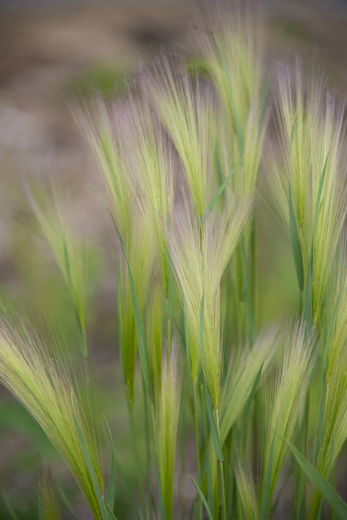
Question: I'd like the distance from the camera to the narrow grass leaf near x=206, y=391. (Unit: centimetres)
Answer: 19.4 centimetres

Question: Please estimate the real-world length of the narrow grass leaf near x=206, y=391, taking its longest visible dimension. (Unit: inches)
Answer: 2.7 inches

